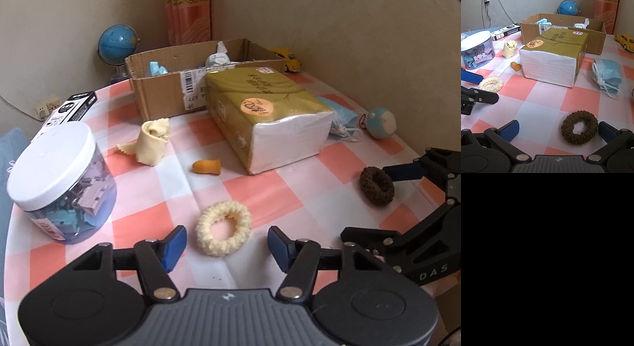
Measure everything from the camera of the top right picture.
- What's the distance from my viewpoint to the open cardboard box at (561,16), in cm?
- 35.9 centimeters
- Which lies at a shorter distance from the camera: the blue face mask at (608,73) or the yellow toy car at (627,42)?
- The blue face mask
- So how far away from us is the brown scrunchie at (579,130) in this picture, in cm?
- 14.4 centimeters
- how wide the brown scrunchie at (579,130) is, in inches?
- 1.7 inches
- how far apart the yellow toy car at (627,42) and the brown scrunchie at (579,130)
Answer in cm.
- 34.4 centimeters
